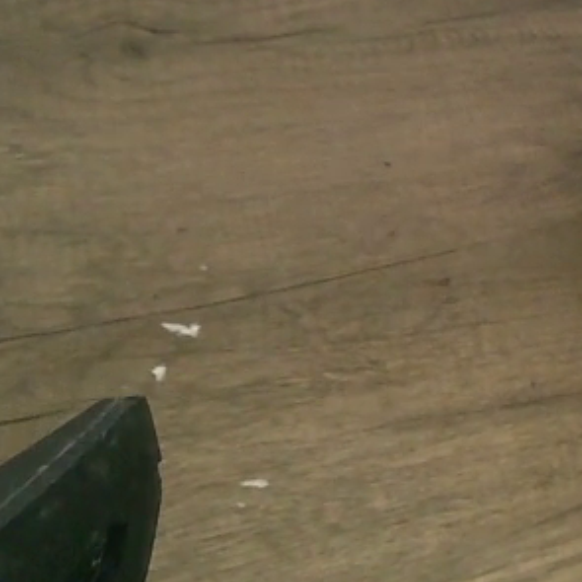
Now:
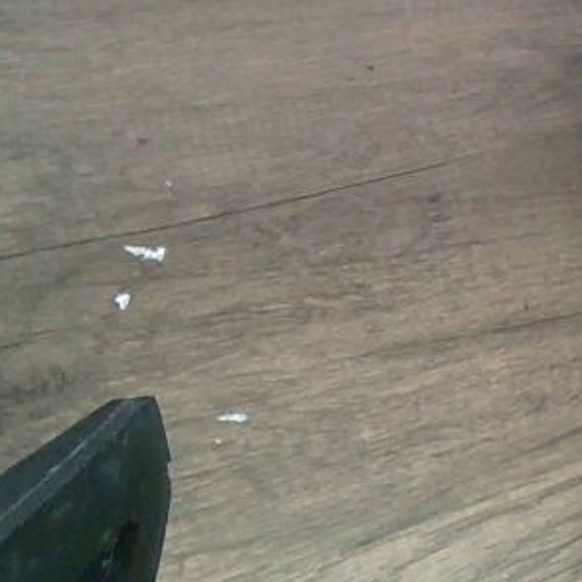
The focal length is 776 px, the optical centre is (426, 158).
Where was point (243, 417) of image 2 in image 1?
[264, 483]
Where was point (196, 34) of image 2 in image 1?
[232, 136]
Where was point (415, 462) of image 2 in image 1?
[426, 531]
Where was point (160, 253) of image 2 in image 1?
[194, 330]
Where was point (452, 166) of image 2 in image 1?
[462, 252]
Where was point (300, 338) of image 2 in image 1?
[319, 410]
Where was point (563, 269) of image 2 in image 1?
[568, 349]
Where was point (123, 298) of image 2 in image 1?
[159, 370]
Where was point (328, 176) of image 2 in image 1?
[347, 261]
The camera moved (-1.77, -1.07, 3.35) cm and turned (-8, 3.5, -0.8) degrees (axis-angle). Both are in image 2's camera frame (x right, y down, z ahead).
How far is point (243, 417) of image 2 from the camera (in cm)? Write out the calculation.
Same point in image 1: (264, 483)
Lens distortion: small
Corrected for the turn = (264, 483) rotated by (8, -3.5, 0.8) degrees = (219, 363)
Parallax in y = 363 - 417 = -54 px
Pixels from centre = 363 - 158 = 205 px
Depth = (focal length · move down - pixels from centre · move ahead) / parallax = (776 · (-1.07) - 205 · 3.35) / (-54) = (-830.32 - 686.75) / (-54) = -1517.07 / (-54) = 28.1 cm
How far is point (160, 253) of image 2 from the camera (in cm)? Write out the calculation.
Same point in image 1: (194, 330)
Lens distortion: small
Corrected for the turn = (194, 330) rotated by (8, -3.5, 0.8) degrees = (145, 218)
Parallax in y = 218 - 253 = -35 px
Pixels from centre = 218 - 158 = 60 px
Depth = (focal length · move down - pixels from centre · move ahead) / parallax = (776 · (-1.07) - 60 · 3.35) / (-35) = (-830.32 - 201) / (-35) = -1031.32 / (-35) = 29.5 cm
